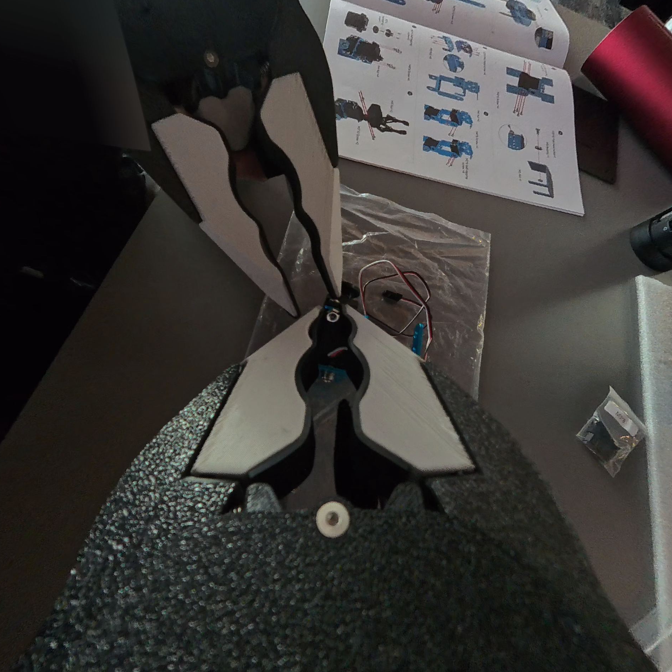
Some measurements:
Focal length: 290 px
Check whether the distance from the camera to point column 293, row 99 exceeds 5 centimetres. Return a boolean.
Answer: true
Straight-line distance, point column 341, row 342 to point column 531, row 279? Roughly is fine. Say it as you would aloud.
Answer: twenty-one centimetres
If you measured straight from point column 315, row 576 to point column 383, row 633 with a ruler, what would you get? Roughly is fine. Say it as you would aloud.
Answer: one centimetre
